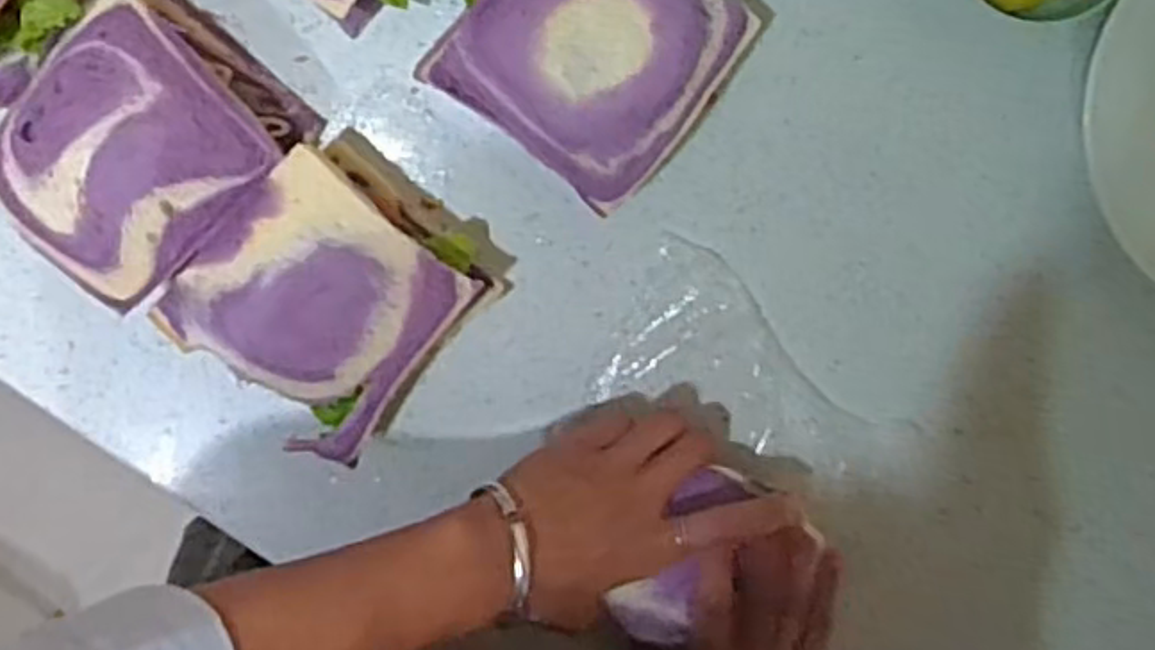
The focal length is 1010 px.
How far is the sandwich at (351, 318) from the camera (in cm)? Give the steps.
Edge pixels: (363, 136), (181, 349)
Real size ≈ 13.6 cm
Size in pixels = √((363 - 181)² + (349 - 136)²) = 280 px
Distance from the camera = focal length · real size / size in pixels = 1010 · 13.6 / 280 = 49.1 cm
